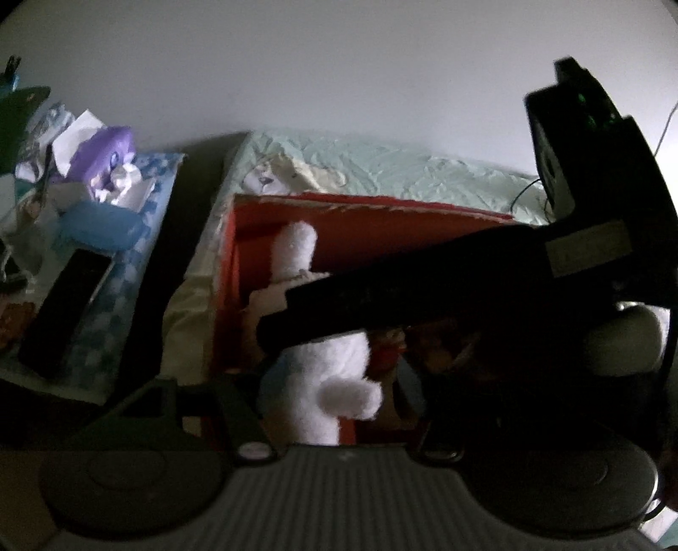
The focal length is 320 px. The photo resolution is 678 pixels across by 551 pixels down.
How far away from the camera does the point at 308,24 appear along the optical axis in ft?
1.159

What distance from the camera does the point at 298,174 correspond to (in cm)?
41.5

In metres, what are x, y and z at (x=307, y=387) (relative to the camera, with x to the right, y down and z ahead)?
(-0.021, 0.053, 0.153)

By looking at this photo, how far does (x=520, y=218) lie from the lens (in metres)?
0.491

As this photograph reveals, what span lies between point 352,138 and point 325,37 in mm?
195

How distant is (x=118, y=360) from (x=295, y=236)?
229mm

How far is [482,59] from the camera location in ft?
1.321

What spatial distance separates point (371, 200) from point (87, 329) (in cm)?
30.2

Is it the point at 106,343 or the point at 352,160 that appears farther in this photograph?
the point at 352,160

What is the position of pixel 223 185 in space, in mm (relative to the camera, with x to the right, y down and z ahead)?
(-173, -133, 395)

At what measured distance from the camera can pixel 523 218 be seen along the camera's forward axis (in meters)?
0.491

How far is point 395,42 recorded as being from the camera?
0.386m

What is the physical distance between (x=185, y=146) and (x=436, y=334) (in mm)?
533

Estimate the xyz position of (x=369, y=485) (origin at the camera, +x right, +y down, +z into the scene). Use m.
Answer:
(0.004, 0.037, 0.050)

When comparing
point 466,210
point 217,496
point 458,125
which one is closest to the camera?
point 217,496

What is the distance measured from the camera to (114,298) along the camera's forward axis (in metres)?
0.266

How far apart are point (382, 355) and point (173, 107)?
0.525 meters

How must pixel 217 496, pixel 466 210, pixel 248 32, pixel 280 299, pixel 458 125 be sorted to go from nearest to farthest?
pixel 217 496, pixel 280 299, pixel 466 210, pixel 248 32, pixel 458 125

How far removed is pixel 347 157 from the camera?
481mm

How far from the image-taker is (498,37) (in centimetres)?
36.4

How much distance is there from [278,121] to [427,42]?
0.286 meters

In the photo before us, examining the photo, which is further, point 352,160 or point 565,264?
point 352,160
